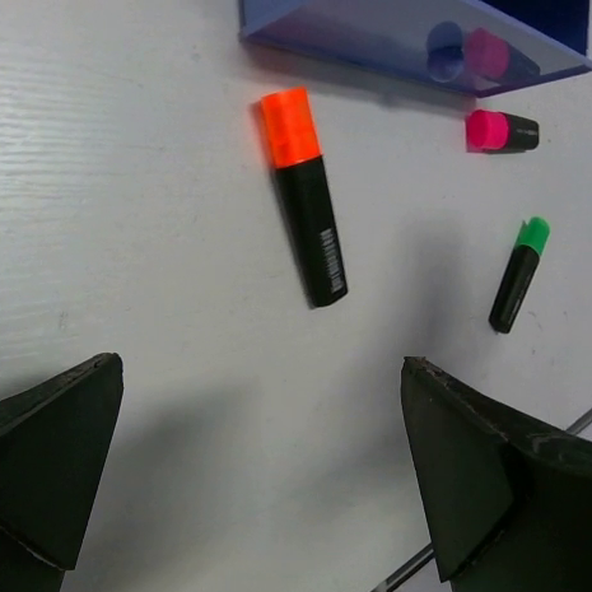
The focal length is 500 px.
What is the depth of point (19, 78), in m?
0.165
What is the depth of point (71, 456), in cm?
11.4
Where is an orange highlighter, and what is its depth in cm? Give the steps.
Location: (288, 113)
Edges: (283, 92), (327, 304)
Span in the image = √((327 − 283)² + (304 − 92)²) = 217 px
Actual span ≈ 10.3 cm
Distance = focal length × actual span ÷ span in the image = 500 × 10.3 ÷ 217 = 23.7 cm
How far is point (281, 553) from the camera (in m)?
0.261
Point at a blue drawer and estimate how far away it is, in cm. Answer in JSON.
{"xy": [474, 47], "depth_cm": 26.4}
